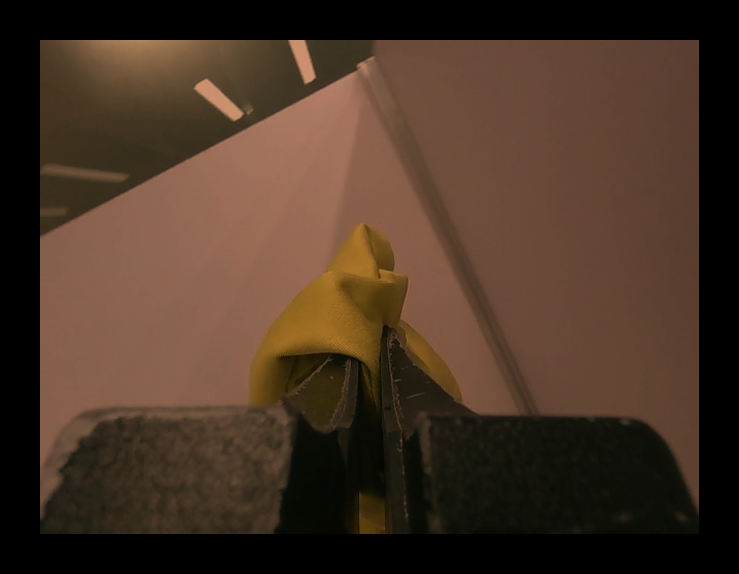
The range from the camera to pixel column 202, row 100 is 236.6 cm.
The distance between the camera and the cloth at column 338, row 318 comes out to 11.9 cm.
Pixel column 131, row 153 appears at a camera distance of 246.1 cm.
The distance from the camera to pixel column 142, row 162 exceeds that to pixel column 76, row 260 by 165.5 cm.
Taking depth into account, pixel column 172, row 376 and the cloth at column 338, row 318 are 92.0 cm apart.
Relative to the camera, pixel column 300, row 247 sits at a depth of 87.7 cm.
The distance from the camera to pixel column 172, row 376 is 90.2 cm.
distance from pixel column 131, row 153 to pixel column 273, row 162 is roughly 213.1 cm
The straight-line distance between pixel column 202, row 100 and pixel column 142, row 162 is 57.6 cm.
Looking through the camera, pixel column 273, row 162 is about 85.5 cm away.
